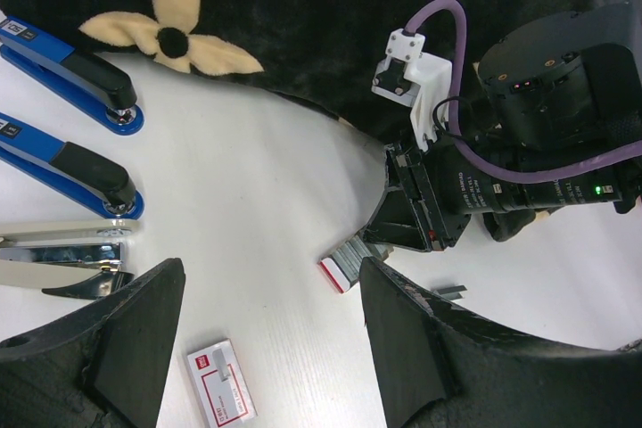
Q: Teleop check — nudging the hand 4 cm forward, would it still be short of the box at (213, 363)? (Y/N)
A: N
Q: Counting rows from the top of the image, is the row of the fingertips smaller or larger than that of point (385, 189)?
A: larger
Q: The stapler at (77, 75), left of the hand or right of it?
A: left
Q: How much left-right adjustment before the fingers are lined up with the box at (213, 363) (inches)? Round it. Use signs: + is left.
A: 2
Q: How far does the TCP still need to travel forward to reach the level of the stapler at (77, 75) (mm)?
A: 229
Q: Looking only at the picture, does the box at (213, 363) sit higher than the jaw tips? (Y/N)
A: N
